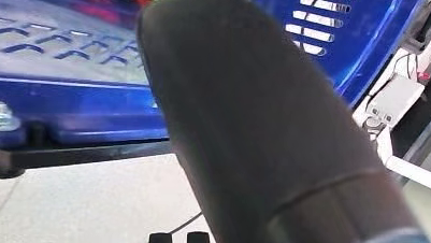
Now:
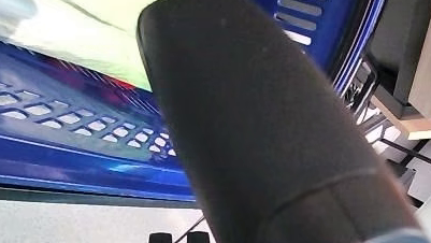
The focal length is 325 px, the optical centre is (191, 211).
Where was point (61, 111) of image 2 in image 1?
[117, 46]
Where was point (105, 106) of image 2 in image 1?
hidden
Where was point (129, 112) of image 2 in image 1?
hidden
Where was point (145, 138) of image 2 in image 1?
hidden
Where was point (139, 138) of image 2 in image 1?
hidden
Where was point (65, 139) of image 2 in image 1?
[136, 76]
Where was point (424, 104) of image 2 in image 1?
out of view
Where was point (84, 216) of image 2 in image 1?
[140, 172]
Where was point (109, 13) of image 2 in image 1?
out of view
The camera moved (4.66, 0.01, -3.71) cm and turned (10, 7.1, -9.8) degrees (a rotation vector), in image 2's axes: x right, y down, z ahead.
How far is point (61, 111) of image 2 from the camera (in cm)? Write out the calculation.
In image 1: (117, 46)
Lens distortion: small
Corrected for the turn = (117, 46) rotated by (-10, -7.1, 9.8) degrees = (104, 95)
Shift in x = 104 - 61 = 43 px
Pixels from centre = 104 - 191 = -87 px
Depth = (focal length * move right - pixels from centre * move ahead) / shift = (325 * 4.66 - (-87) * (-3.71)) / 43 = (1514.5 - 322.77) / 43 = 1191.73 / 43 = 27.7 cm
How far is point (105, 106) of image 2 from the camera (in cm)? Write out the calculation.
In image 1: hidden, so can't triangulate
Depth ~ 35.6 cm
